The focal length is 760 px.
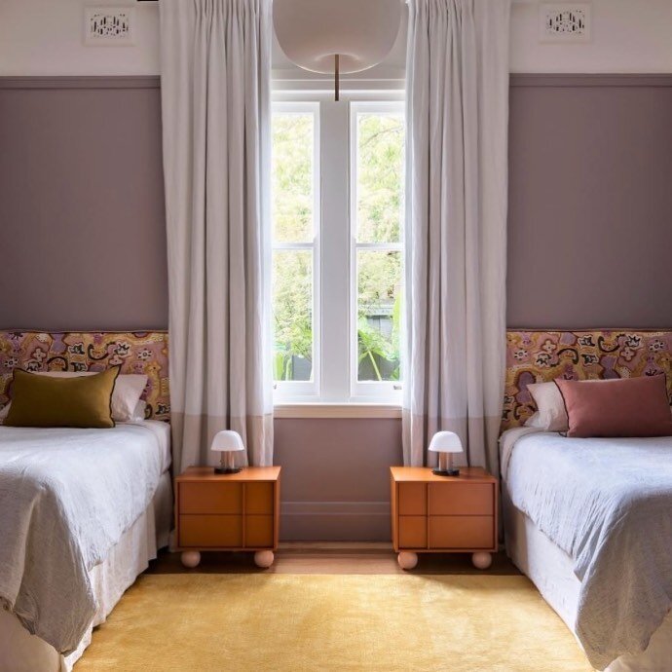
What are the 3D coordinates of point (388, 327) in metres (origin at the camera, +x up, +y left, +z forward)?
(0.05, -0.30, 4.34)

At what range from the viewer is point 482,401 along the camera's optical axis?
13.3 feet

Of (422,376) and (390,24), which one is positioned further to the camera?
(422,376)

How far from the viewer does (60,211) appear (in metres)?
4.21

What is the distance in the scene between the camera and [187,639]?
9.23ft

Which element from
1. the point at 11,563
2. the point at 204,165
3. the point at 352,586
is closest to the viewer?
the point at 11,563

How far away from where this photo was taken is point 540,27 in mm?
4129

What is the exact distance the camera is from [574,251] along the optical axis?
4.18 m

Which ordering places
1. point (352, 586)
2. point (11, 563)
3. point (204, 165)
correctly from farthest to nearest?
1. point (204, 165)
2. point (352, 586)
3. point (11, 563)

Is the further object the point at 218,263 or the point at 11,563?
the point at 218,263

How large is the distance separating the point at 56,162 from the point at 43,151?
9 centimetres

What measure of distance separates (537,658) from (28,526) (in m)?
1.79

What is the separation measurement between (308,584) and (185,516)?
68 cm

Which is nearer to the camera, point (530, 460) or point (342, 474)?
point (530, 460)

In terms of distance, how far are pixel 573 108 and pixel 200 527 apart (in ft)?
9.72

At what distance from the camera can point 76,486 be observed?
265cm

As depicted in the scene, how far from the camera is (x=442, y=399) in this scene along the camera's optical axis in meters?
4.04

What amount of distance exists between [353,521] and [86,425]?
1.52m

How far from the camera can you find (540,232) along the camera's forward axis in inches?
164

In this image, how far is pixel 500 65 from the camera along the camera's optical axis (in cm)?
403

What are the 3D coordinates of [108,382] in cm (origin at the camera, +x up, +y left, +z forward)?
(-23, 115, 383)

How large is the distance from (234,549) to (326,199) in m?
1.95

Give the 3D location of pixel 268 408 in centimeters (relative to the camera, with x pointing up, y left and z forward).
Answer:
(-39, 37, 409)
